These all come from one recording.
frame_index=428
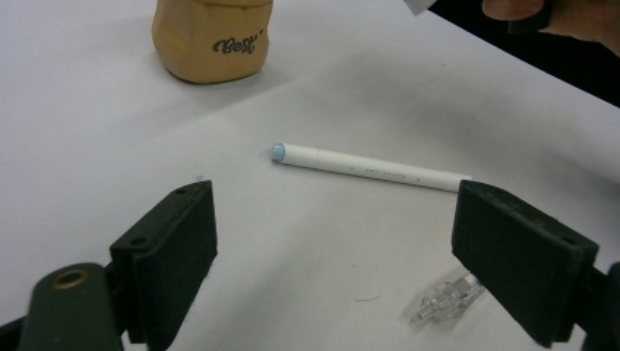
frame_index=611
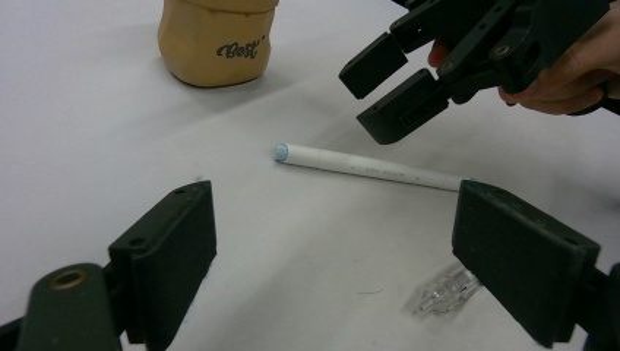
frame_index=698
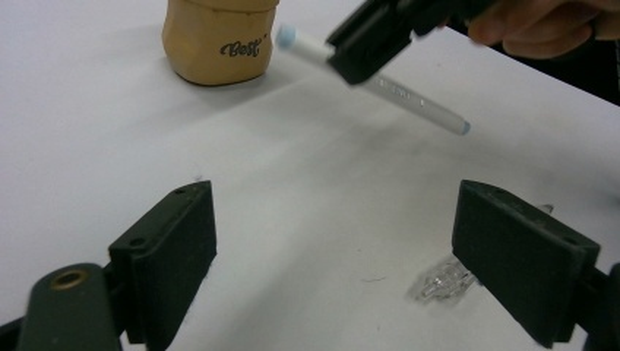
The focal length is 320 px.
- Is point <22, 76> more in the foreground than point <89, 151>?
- nope
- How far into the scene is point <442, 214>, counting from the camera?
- roughly 207 mm
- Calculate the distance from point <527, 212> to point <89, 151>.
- roughly 204 mm
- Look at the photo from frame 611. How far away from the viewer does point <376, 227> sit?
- roughly 188 mm
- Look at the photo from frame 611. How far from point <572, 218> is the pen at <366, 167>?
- roughly 174 mm
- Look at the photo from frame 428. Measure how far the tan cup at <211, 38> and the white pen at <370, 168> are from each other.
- roughly 133 mm
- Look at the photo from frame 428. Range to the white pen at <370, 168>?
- roughly 204 mm
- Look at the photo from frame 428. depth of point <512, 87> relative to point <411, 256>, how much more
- roughly 202 mm
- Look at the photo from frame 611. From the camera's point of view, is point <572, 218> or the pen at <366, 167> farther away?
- point <572, 218>
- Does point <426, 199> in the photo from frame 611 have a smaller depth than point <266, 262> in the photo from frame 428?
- nope
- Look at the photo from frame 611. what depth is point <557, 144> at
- roughly 325 mm
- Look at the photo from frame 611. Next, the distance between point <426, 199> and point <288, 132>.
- roughly 106 mm
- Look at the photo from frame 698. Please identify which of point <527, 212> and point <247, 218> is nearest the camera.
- point <527, 212>
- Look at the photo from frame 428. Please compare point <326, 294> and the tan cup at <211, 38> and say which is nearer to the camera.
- point <326, 294>
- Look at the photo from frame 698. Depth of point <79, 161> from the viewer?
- roughly 171 mm
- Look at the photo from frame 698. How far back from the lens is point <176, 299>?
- roughly 71 mm
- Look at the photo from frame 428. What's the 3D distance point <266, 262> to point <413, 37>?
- roughly 368 mm
